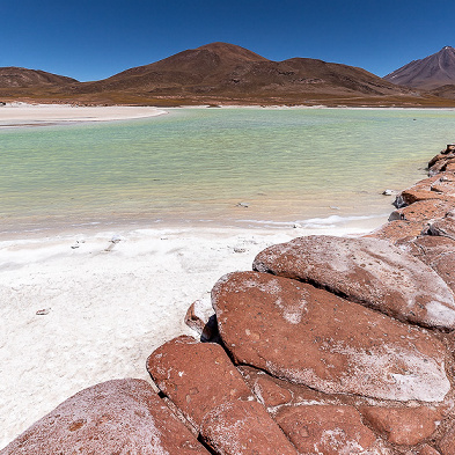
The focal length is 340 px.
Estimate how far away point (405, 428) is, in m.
1.67
